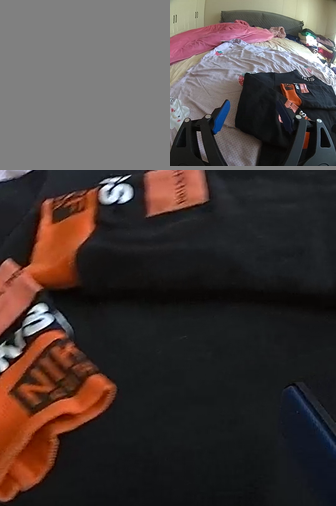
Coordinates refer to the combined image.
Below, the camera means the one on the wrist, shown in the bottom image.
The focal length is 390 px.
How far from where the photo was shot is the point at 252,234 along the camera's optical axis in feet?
0.677

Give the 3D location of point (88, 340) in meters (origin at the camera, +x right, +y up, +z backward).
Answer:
(-0.043, -0.002, -0.205)

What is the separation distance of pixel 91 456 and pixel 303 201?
188mm

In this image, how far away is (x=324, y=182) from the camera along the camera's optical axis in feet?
0.719

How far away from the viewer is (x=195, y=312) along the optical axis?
0.197 m

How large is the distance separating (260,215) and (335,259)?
54 millimetres

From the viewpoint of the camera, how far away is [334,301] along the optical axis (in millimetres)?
178

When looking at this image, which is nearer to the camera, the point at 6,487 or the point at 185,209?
the point at 6,487

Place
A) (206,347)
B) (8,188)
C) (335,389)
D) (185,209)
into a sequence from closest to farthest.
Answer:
(335,389), (206,347), (185,209), (8,188)

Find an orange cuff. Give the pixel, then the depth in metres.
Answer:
[41, 425], 0.171 metres

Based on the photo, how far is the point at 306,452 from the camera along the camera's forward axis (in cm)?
9.8

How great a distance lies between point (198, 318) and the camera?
196mm

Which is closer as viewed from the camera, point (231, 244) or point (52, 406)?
point (52, 406)

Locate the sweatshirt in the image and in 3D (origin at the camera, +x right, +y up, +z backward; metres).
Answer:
[253,369], at (0.039, -0.015, -0.174)

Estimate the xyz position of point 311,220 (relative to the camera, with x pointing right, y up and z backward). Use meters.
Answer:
(0.086, 0.065, -0.207)

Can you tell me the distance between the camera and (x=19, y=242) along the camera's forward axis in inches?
10.56

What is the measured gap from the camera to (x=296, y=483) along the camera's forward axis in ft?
0.472

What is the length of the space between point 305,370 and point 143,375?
0.077m

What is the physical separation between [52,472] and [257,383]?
0.340 feet
